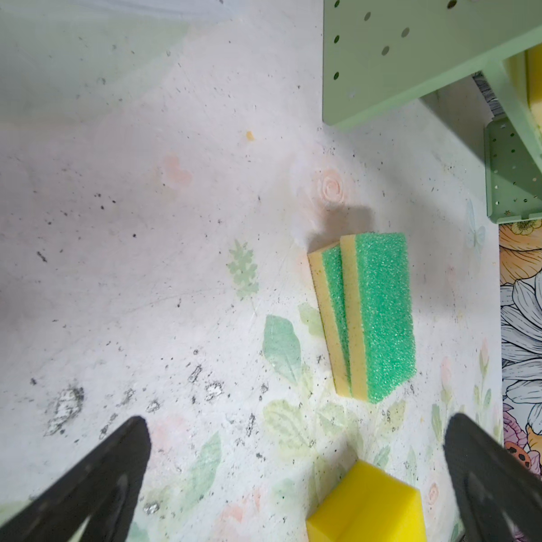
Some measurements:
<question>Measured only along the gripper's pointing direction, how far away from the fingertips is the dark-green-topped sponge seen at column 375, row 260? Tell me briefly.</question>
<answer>Close to 14.4 cm.</answer>
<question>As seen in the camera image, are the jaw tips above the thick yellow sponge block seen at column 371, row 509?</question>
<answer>Yes.</answer>
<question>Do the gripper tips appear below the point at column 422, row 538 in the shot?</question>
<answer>No.</answer>
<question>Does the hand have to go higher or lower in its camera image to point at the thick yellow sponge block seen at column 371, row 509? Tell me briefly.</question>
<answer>In the picture, down.</answer>
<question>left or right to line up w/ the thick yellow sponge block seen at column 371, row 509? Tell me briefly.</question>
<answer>It's right for the thick yellow sponge block seen at column 371, row 509.</answer>
